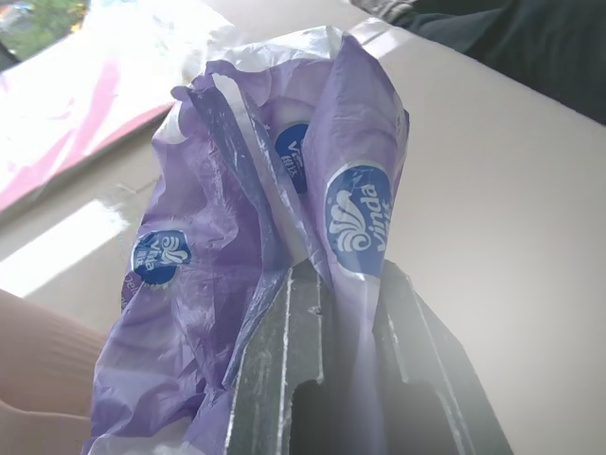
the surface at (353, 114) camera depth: 86 millimetres
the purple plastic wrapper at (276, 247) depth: 96 millimetres
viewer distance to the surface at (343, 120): 85 millimetres
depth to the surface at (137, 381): 110 millimetres
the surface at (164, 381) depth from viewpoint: 109 millimetres
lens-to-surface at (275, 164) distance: 96 millimetres
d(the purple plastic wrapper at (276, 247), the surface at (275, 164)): 21 millimetres
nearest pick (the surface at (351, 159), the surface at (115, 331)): The surface at (351, 159)
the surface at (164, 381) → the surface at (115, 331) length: 27 millimetres
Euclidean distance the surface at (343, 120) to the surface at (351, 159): 11 millimetres
